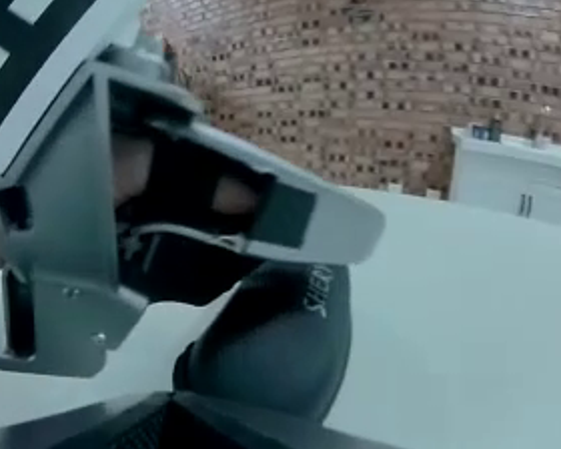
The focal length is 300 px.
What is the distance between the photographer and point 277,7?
1.94m

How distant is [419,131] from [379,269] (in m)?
1.85

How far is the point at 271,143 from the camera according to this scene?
2316 mm

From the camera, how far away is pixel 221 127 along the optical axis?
2430 mm

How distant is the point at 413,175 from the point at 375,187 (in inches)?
10.04

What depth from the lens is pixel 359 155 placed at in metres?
2.10

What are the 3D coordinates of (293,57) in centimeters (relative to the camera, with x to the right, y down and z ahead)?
(14.1, -113.9, 203.6)

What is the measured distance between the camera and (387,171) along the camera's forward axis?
6.764 ft

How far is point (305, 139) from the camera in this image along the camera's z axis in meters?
2.20

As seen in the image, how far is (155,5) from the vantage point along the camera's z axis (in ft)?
7.37

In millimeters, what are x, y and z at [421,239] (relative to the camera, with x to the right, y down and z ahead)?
(179, 17, 396)

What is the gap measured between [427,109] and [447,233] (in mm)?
1729

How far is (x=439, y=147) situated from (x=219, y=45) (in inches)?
66.73

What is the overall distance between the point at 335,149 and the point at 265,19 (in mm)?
1034

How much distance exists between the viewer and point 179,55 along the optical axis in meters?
2.34

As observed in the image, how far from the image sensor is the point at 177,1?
2.16 metres

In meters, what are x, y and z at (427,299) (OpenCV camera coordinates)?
(0.139, 0.066, 0.286)

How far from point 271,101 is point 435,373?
2.24 m
